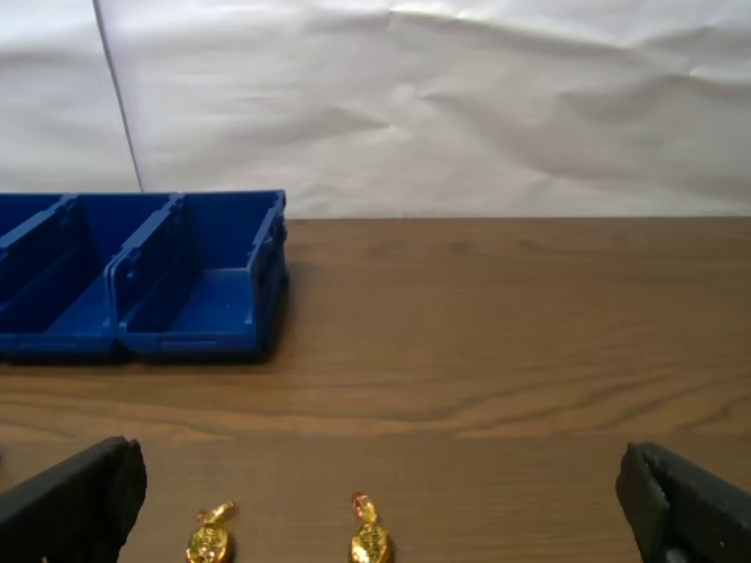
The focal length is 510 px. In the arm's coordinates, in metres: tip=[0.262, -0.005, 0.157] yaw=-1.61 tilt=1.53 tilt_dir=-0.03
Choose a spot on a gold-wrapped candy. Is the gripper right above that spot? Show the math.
Gold-wrapped candy: at (370, 541)
Where the gripper would land: below the picture
Error right in the picture ≈ -0.012 m
Error up in the picture ≈ 0.079 m
Picture right, in the arm's axes = (cos(yaw), sin(yaw)) = (cos(-1.61), sin(-1.61)) = (-0.039, -0.999)
Picture up, in the arm's axes = (-sin(yaw), cos(yaw)) = (0.999, -0.039)
Move = error right · picture right + error up · picture up = -0.012 · (-0.039, -0.999) + 0.079 · (0.999, -0.039) = (0.079, 0.009) m
New position = tip + move = (0.262, -0.005) + (0.079, 0.009) = (0.341, 0.004) m
Length of the move = √(0.079² + 0.009²) = 0.080 m
Lined up (within 0.02 m)? 0.080 ≥ 0.02, so no
